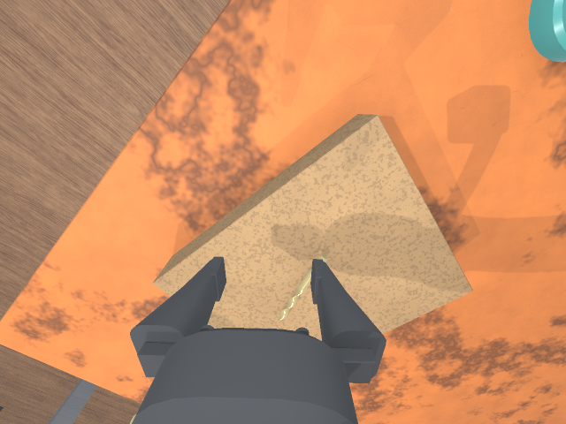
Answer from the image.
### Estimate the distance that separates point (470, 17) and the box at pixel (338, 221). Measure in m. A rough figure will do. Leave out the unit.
0.19

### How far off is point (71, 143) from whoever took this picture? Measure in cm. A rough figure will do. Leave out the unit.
93

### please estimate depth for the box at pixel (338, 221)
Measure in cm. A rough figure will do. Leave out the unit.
19

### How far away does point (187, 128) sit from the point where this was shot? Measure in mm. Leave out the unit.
204

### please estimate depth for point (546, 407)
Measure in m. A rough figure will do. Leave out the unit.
0.42

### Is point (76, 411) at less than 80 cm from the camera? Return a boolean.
false

